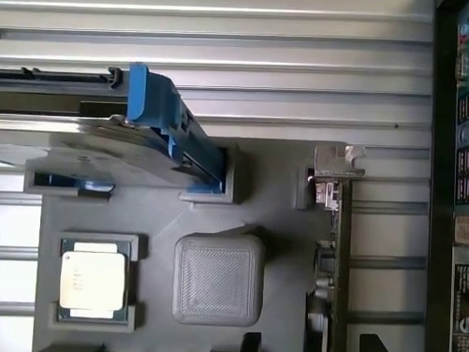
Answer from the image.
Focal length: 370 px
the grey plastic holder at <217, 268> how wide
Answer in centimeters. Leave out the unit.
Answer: 2.8
